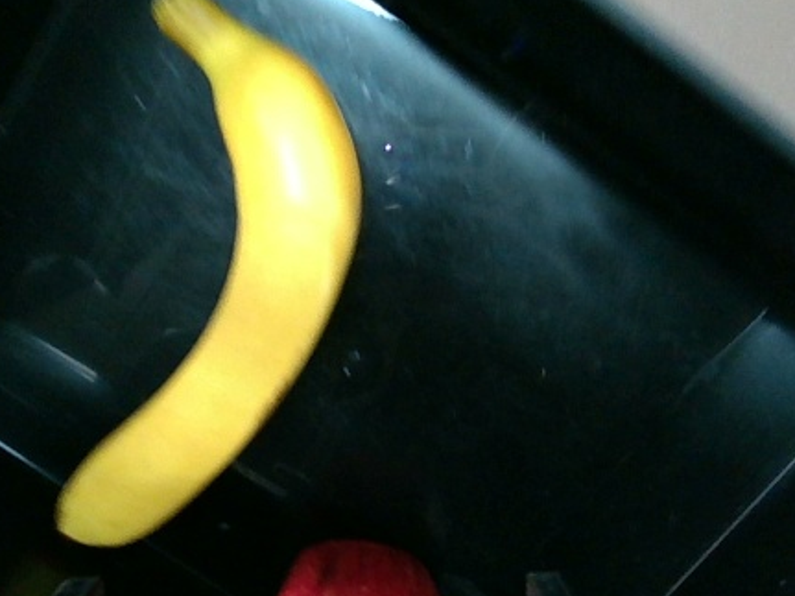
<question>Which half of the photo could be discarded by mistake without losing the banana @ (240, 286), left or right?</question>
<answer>right</answer>
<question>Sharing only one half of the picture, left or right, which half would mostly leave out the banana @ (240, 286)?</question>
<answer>right</answer>
